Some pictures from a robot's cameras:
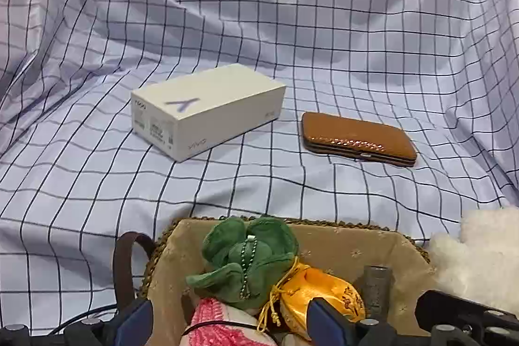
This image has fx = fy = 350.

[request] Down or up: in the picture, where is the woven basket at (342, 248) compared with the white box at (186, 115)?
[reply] Down.
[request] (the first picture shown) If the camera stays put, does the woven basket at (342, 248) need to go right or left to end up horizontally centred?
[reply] Left.
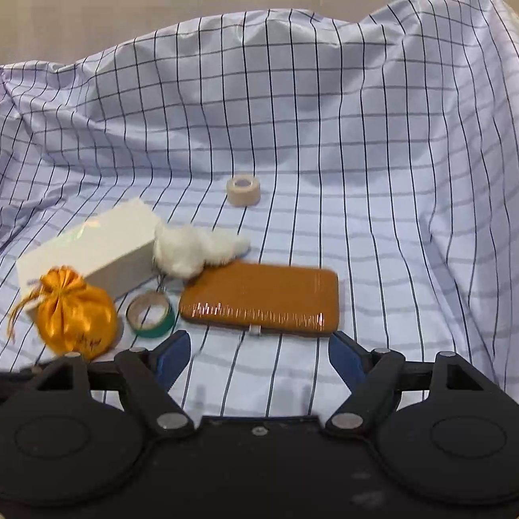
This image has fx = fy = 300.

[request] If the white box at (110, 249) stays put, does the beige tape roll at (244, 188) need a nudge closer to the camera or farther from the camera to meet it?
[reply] Closer.
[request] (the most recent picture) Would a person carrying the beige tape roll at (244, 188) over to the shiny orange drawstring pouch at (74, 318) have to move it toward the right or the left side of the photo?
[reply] Left.
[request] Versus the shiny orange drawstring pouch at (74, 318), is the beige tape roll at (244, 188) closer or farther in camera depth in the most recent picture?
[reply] Farther.
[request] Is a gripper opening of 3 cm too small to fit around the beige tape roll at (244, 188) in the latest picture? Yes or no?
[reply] Yes.
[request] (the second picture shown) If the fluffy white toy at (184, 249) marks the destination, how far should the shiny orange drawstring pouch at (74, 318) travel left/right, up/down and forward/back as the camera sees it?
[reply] Right: 8.6 cm, up: 6.0 cm, forward: 6.0 cm.
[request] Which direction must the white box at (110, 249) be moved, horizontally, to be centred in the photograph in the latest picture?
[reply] Right.
